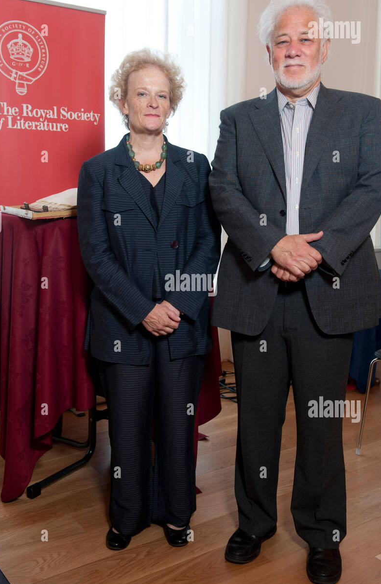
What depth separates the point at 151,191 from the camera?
205 cm

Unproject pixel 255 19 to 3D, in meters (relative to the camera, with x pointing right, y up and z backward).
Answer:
(0.44, 1.82, -4.10)

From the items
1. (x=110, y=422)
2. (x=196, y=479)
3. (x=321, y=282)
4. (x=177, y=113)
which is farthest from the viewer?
(x=177, y=113)

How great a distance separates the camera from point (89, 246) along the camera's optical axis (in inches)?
80.0

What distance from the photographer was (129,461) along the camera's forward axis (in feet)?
6.83

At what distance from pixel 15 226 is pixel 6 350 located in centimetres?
49

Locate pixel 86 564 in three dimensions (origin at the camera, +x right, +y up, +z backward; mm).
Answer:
(-350, -914, -2021)

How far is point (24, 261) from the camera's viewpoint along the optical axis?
233 centimetres

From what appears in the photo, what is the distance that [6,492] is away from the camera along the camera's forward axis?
242 cm

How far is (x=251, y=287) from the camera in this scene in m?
1.87

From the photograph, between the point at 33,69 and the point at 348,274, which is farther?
the point at 33,69

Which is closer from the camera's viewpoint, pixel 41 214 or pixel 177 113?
pixel 41 214

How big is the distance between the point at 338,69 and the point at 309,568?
3.85m

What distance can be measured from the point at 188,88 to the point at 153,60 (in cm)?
207

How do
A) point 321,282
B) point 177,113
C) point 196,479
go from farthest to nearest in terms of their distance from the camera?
point 177,113 > point 196,479 > point 321,282

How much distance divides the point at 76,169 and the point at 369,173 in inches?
71.3

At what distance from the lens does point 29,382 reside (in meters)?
2.39

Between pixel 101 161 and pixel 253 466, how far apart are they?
3.71 feet

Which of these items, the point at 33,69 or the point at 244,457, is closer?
the point at 244,457

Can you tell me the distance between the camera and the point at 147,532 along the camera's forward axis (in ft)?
7.29

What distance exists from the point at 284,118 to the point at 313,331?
2.18 ft

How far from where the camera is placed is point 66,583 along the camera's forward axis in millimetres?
1914

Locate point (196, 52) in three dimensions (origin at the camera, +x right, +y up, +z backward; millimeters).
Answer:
(39, 1549, -3969)
